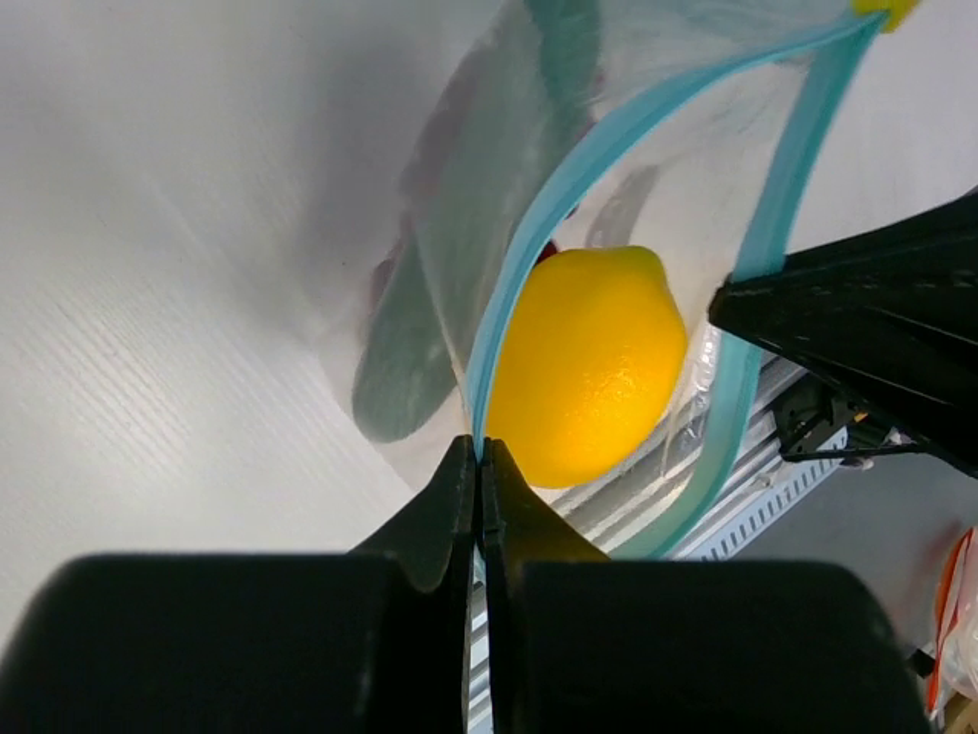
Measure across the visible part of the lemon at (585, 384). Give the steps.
Real size ≈ 7.6 cm
Edges: (558, 488), (621, 247)
Apparent size = √((621 - 558)² + (488 - 247)²) = 249 px
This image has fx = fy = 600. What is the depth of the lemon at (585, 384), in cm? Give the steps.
Distance = focal length × real size / apparent size = 600 × 7.6 / 249 = 18.3 cm
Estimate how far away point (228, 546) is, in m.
0.328
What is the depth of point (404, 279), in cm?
32.4
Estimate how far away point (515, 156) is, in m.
0.312
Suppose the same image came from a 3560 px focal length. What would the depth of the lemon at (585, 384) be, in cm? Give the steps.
Distance = focal length × real size / apparent size = 3560 × 7.6 / 249 = 108.7 cm
